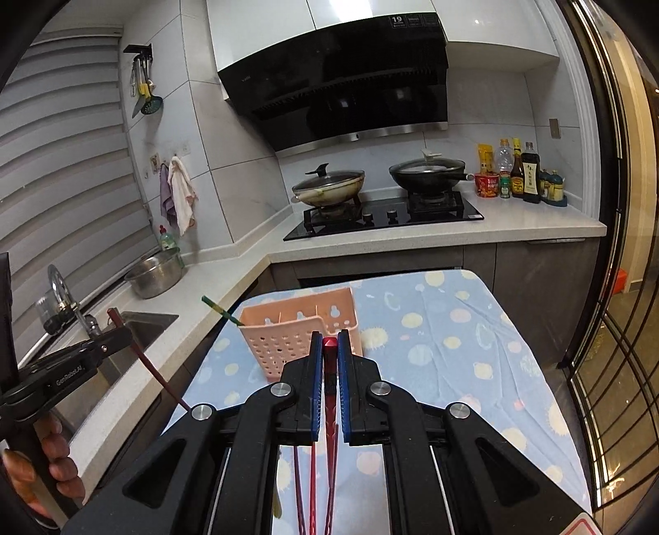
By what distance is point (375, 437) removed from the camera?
2.55 inches

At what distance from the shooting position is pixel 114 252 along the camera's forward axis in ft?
2.639

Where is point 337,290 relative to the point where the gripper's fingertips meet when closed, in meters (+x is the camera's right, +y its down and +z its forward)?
(0.009, -0.014, 0.288)

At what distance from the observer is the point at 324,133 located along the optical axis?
1.109 metres

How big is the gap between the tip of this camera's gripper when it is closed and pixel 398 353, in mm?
359

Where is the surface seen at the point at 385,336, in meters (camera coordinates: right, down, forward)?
(0.110, 0.121, 0.499)

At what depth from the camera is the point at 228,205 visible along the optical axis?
92.1 centimetres

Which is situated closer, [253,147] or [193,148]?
[193,148]

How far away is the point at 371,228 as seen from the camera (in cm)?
88.6

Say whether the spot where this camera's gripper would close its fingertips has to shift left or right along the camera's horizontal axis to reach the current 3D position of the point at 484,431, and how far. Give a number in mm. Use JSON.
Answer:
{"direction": "right", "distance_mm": 44}

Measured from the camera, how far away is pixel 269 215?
1.218m

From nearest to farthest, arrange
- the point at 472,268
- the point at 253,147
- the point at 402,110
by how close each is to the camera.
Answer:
1. the point at 472,268
2. the point at 402,110
3. the point at 253,147

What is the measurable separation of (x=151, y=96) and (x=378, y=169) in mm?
1147

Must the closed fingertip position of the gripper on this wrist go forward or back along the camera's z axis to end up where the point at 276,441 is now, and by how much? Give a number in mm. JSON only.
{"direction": "back", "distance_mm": 65}

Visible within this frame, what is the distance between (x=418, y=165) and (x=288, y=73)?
2.086 feet

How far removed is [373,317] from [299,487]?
386mm

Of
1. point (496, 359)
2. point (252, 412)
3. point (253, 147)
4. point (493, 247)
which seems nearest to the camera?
point (252, 412)

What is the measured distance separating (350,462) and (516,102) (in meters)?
1.578

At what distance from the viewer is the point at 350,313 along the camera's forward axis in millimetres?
418

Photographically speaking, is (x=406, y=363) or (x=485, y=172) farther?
(x=485, y=172)

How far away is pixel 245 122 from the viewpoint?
1.005 m

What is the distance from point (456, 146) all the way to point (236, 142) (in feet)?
3.455

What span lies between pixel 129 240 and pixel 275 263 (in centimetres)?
71.6

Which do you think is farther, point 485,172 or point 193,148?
point 485,172

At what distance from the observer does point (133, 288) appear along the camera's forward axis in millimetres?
798

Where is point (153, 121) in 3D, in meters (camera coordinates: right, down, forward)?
(-0.757, -0.665, 0.739)

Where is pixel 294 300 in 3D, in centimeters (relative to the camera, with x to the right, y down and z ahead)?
(-6.2, 3.9, 42.4)
